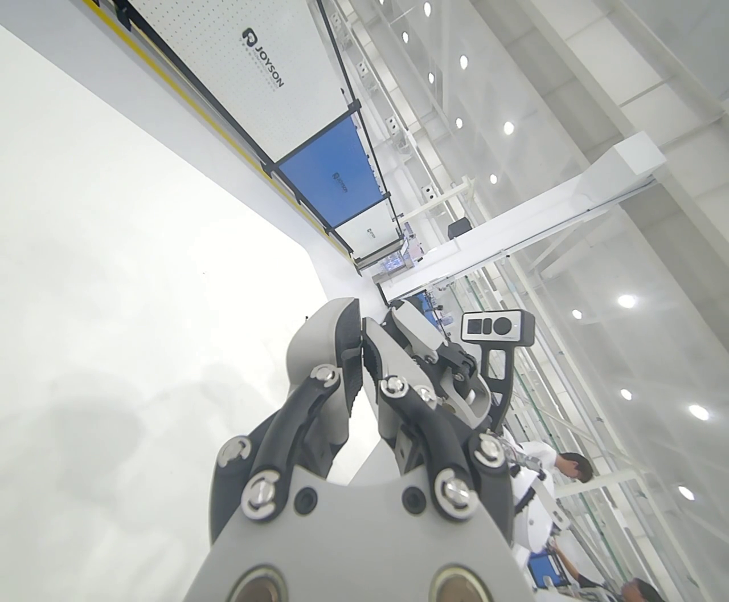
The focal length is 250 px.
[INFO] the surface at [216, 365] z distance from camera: 30 cm
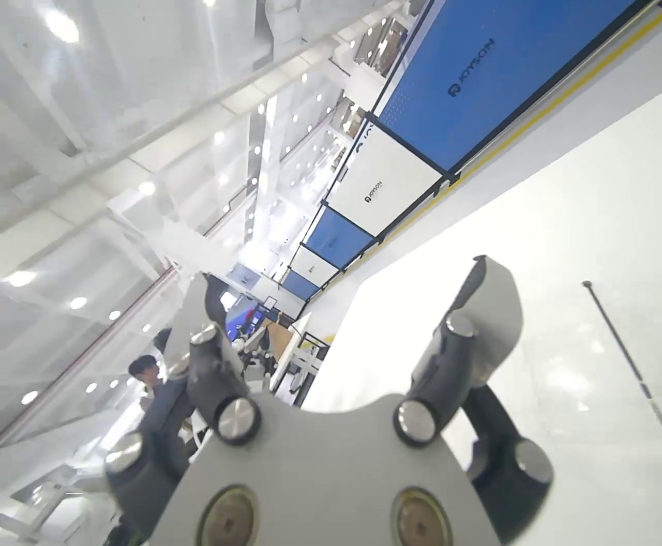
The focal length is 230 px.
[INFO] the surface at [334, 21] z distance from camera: 413 cm
